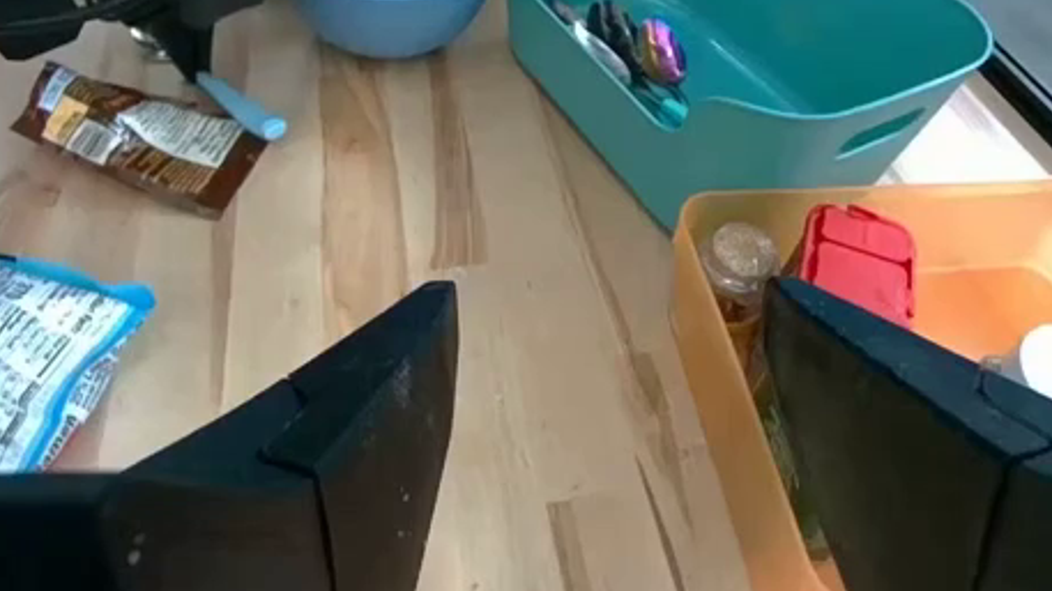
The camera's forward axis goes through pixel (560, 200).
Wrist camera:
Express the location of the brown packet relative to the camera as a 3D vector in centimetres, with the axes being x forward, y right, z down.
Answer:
[41.4, -21.8, -2.7]
